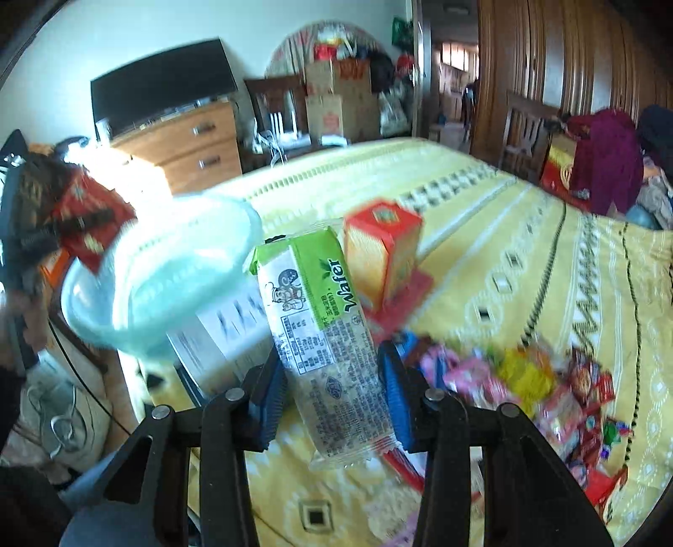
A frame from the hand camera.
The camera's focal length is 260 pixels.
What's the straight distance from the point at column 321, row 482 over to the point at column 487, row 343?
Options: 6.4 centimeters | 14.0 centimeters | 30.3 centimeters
30.3 centimeters
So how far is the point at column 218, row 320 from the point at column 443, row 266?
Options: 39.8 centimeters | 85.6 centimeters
39.8 centimeters
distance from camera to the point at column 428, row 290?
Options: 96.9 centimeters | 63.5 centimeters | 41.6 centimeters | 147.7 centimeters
41.6 centimeters
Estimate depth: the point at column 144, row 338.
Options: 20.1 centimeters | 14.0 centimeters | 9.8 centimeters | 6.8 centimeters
20.1 centimeters
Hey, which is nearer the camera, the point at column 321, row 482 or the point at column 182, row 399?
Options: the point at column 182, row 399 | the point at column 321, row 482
the point at column 321, row 482
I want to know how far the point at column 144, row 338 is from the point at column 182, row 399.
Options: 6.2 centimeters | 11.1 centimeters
11.1 centimeters
